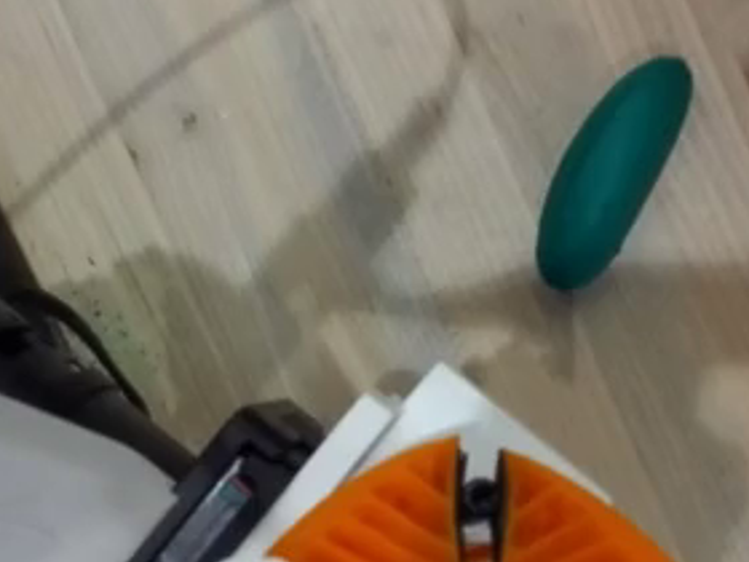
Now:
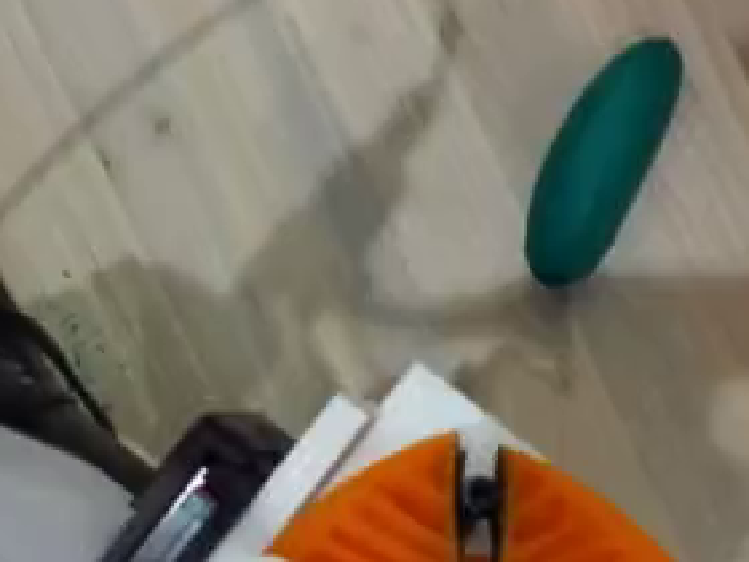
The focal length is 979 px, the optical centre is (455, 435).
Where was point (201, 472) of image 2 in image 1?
[238, 462]
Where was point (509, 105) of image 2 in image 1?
[524, 114]
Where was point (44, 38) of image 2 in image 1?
[76, 32]
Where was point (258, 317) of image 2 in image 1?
[276, 308]
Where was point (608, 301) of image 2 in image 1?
[610, 297]
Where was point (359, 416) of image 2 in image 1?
[384, 413]
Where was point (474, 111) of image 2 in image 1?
[491, 118]
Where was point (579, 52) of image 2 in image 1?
[593, 65]
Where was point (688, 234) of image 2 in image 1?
[692, 243]
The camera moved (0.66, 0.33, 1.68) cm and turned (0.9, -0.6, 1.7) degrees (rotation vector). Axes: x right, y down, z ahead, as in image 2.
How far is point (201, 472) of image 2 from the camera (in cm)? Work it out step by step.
Same point in image 1: (238, 462)
Lens distortion: small
With the camera's turn undone = (238, 462) rotated by (-0.9, 0.6, -1.7) degrees = (250, 484)
Parallax in x = 250 − 201 = 49 px
Pixels from centre = 250 − 455 = -205 px
Depth = (focal length × move right − pixels from centre × move ahead) ÷ parallax = (979 × 0.66 − (-205) × 1.68) ÷ 49 = (646.14 − (-344.4)) ÷ 49 = 990.54 ÷ 49 = 20.2 cm
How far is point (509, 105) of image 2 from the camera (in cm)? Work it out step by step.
Same point in image 1: (524, 114)
Lens distortion: small
With the camera's turn undone = (524, 114) rotated by (-0.9, 0.6, -1.7) degrees = (525, 129)
Parallax in y = 129 − 105 = 24 px
Pixels from centre = 129 − 435 = -306 px
Depth = (focal length × move down − pixels from centre × move ahead) ÷ parallax = (979 × 0.33 − (-306) × 1.68) ÷ 24 = (323.07 − (-514.08)) ÷ 24 = 837.15 ÷ 24 = 34.9 cm
